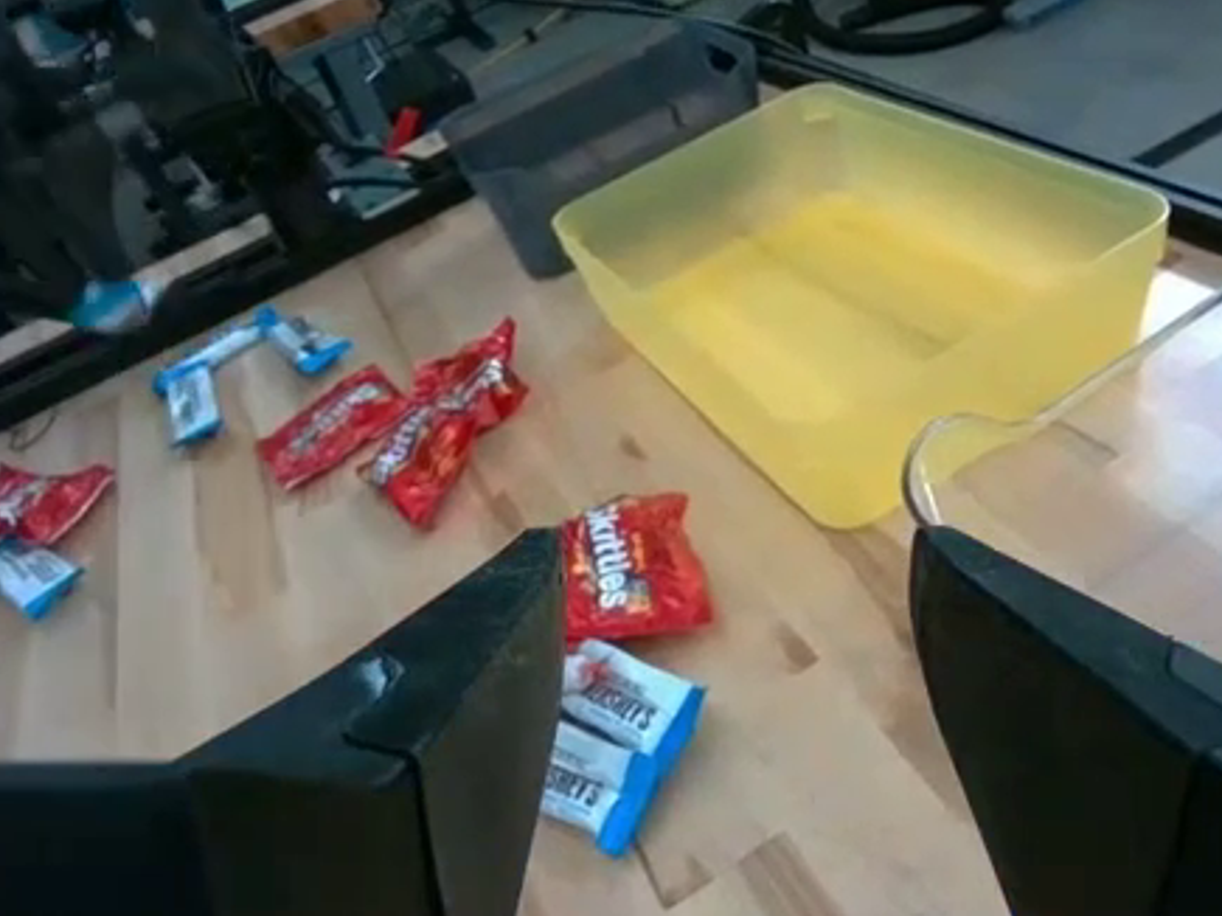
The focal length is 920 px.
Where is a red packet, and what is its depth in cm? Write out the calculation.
Location: (352, 411)
Opposite edges: (273, 472), (390, 384)
Apparent span = sqrt((390 - 273)^2 + (472 - 384)^2) = 146 px
Real span: about 7.2 cm
Distance from the camera = focal length * real span / apparent span = 920 * 7.2 / 146 = 45.4 cm
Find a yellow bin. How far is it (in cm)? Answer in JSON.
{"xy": [869, 273], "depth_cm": 46.1}
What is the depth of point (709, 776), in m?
0.290
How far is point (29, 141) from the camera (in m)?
0.373
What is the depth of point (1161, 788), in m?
0.063
